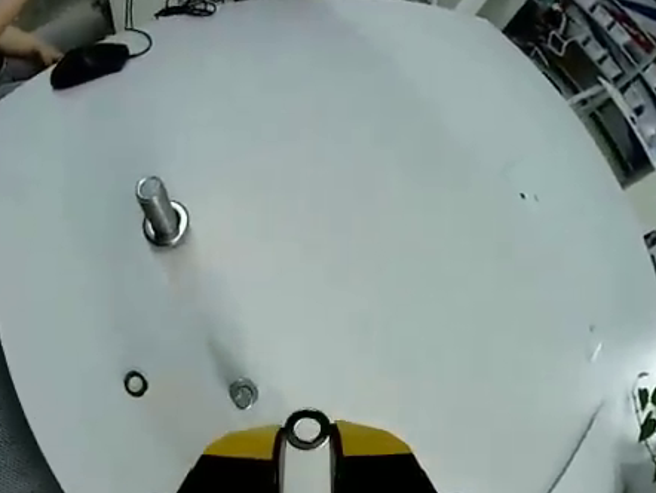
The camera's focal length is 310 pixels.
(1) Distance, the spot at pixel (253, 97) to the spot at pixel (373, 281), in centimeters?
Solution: About 22.6cm.
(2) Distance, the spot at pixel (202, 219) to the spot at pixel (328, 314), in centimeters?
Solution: About 12.7cm.
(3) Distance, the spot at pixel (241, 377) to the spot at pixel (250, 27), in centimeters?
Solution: About 44.3cm.
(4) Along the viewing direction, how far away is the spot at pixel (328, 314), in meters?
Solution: About 0.237m.
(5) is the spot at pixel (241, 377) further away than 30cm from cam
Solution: No.
